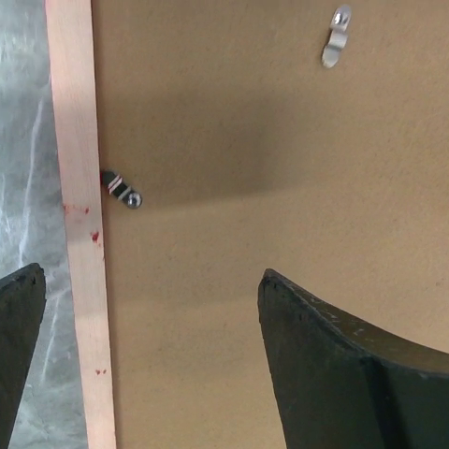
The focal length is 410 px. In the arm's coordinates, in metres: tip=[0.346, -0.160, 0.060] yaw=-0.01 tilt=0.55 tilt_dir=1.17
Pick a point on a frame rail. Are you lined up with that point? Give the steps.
Frame rail: at (80, 234)
Spot straight below the gripper: (135, 234)
Gap right in the picture ≈ -0.024 m
Gap up in the picture ≈ 0.006 m
Picture right, in the arm's axes = (cos(yaw), sin(yaw)) = (cos(-0.01), sin(-0.01)) = (1.000, -0.010)
Picture up, in the arm's axes = (-sin(yaw), cos(yaw)) = (0.010, 1.000)
Move = gap right × picture right + gap up × picture up = -0.024 × (1.000, -0.010) + 0.006 × (0.010, 1.000) = (-0.024, 0.006) m
New position = tip + move = (0.346, -0.160) + (-0.024, 0.006) = (0.322, -0.154) m
Distance to move = √((-0.024)² + 0.006²) = 0.025 m
Lined up (within 0.02 m)? 0.025 ≥ 0.02, so no
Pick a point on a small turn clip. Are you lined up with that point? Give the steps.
Small turn clip: at (122, 190)
Spot straight below the gripper: (135, 234)
Gap right in the picture ≈ -0.005 m
Gap up in the picture ≈ 0.022 m
Picture right, in the arm's axes = (cos(yaw), sin(yaw)) = (cos(-0.01), sin(-0.01)) = (1.000, -0.010)
Picture up, in the arm's axes = (-sin(yaw), cos(yaw)) = (0.010, 1.000)
Move = gap right × picture right + gap up × picture up = -0.005 × (1.000, -0.010) + 0.022 × (0.010, 1.000) = (-0.005, 0.022) m
New position = tip + move = (0.346, -0.160) + (-0.005, 0.022) = (0.341, -0.138) m
Distance to move = √((-0.005)² + 0.022²) = 0.023 m
Lined up (within 0.02 m)? 0.023 ≥ 0.02, so no
